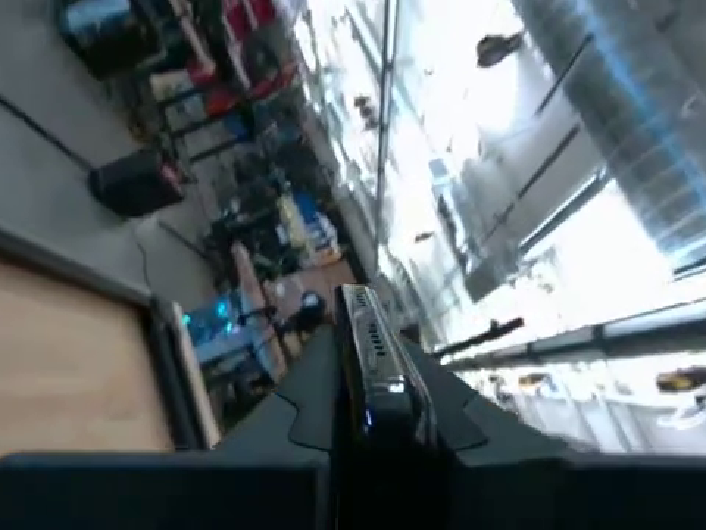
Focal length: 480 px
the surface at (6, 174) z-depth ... 1.76 m
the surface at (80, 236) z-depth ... 2.17 m
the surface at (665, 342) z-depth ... 2.32 m
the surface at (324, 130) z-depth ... 4.88 m
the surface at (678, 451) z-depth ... 3.71 m
